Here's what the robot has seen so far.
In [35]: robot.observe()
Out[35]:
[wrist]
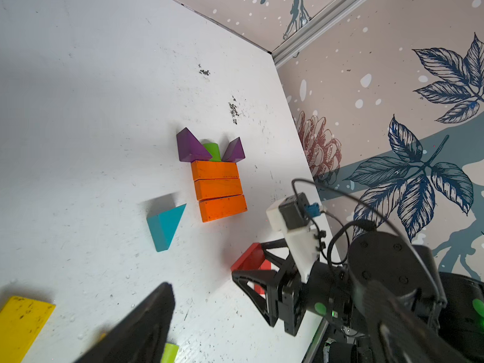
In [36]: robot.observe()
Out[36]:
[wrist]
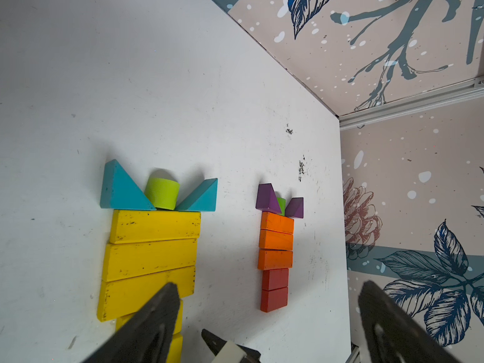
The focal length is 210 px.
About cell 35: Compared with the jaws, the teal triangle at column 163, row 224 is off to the left.
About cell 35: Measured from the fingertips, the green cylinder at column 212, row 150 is 29.7 centimetres away.
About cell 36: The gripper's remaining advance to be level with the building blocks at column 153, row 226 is 11.0 centimetres.
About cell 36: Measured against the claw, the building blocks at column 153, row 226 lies left.
